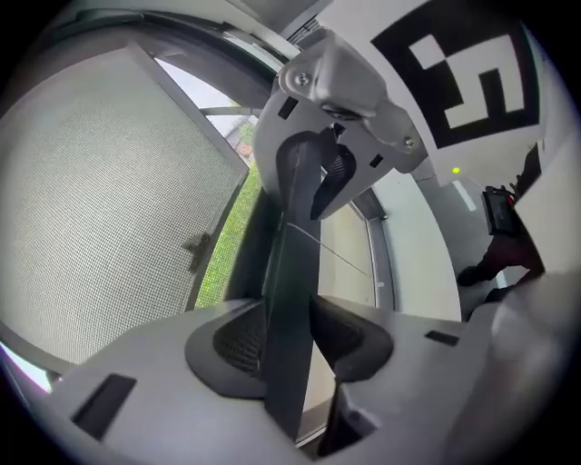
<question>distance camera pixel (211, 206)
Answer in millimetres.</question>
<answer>It's 410 mm away.</answer>
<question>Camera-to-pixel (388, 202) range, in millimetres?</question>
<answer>About 741 mm from the camera.</answer>
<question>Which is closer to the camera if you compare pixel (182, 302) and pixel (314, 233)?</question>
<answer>Pixel (314, 233) is nearer the lens.</answer>
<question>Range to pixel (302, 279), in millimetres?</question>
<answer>Approximately 150 mm.</answer>
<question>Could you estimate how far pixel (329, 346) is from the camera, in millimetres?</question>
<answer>Looks like 88 mm.</answer>
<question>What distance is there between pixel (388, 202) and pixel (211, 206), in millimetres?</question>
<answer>My estimate is 949 mm.</answer>
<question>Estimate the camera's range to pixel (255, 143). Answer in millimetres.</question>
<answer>Approximately 88 mm.</answer>
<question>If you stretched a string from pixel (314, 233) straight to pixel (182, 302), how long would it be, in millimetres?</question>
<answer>About 373 mm.</answer>
